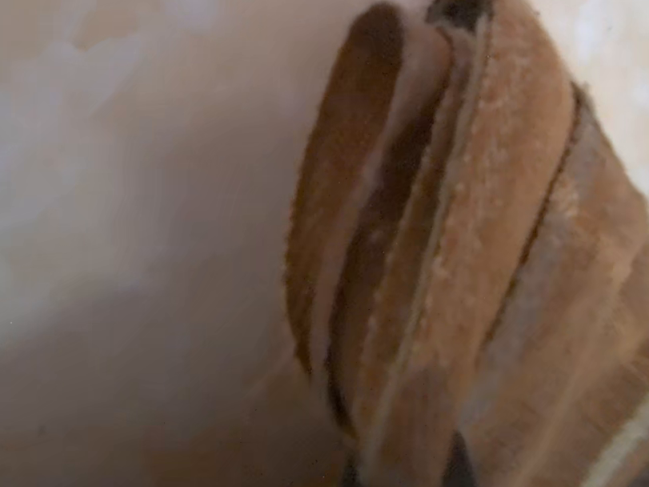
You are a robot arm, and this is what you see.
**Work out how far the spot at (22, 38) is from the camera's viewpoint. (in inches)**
4.4in.

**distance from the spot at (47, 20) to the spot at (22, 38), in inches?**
0.2in.

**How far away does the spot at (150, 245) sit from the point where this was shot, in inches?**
5.1in.

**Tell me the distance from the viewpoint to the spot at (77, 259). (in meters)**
0.125m.

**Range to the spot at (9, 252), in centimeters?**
12.0cm.

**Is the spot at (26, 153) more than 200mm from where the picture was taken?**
No.

